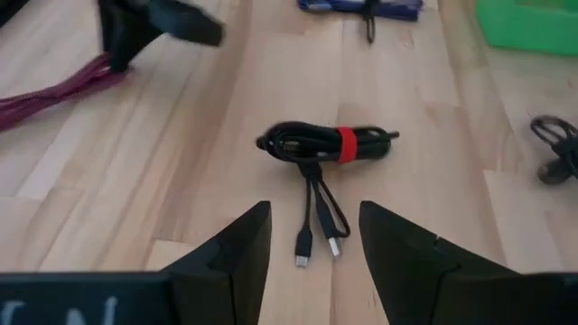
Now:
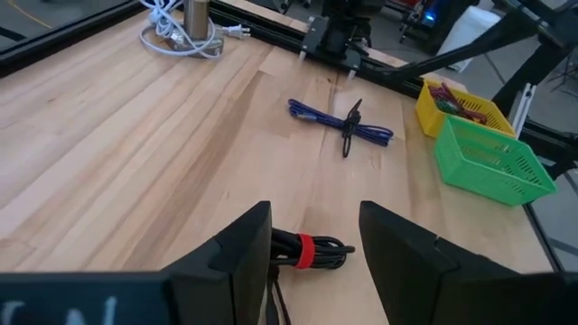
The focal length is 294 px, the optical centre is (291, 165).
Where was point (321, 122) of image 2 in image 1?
[337, 9]
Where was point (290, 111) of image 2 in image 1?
[299, 4]
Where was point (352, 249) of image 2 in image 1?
[396, 134]
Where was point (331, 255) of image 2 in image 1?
[376, 143]
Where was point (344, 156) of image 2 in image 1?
[370, 42]
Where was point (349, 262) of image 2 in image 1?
[394, 149]
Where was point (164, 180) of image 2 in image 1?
[183, 105]
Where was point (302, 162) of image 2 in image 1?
[324, 57]
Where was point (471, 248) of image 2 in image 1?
[531, 112]
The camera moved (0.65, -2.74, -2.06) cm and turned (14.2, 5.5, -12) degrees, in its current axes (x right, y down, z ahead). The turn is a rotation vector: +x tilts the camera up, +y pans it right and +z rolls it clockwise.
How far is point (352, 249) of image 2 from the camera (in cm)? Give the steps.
In image 1: (396, 134)
Lens distortion: small
Corrected for the turn = (396, 134) rotated by (-14.2, -5.5, 12) degrees = (363, 226)
Disparity in y = 226 - 249 = -23 px
Pixels from centre = 226 - 165 = 61 px
Depth = (focal length * move down - pixels from centre * move ahead) / disparity = (294 * (-2.74) - 61 * (-2.06)) / (-23) = (-805.56 - (-125.66)) / (-23) = -679.9 / (-23) = 29.6 cm
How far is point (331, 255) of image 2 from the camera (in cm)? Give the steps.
In image 1: (376, 143)
Lens distortion: small
Corrected for the turn = (376, 143) rotated by (-14.2, -5.5, 12) degrees = (343, 231)
Disparity in y = 231 - 255 = -24 px
Pixels from centre = 231 - 165 = 66 px
Depth = (focal length * move down - pixels from centre * move ahead) / disparity = (294 * (-2.74) - 66 * (-2.06)) / (-24) = (-805.56 - (-135.96)) / (-24) = -669.6 / (-24) = 27.9 cm
